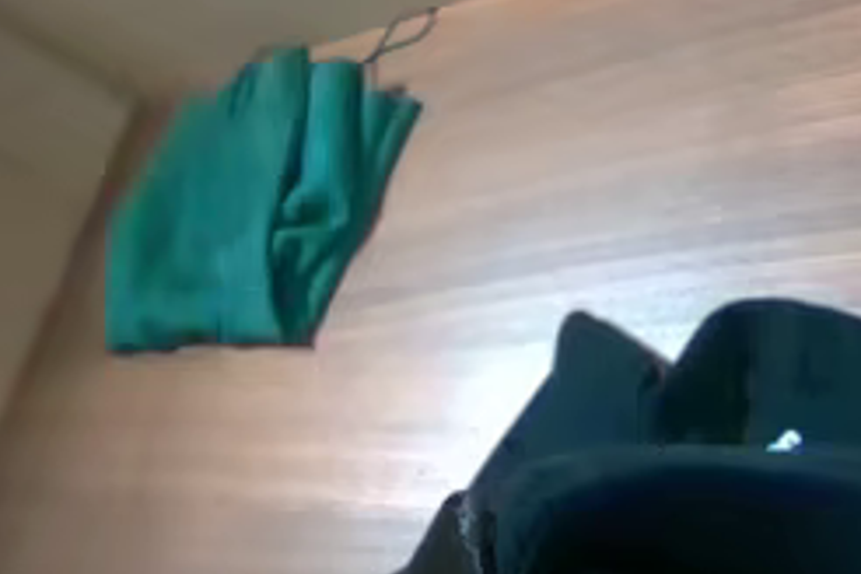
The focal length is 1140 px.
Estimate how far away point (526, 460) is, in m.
0.593
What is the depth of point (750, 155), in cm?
60.7
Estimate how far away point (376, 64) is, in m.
0.890
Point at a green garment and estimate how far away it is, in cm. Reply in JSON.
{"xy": [246, 218], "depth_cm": 82.3}
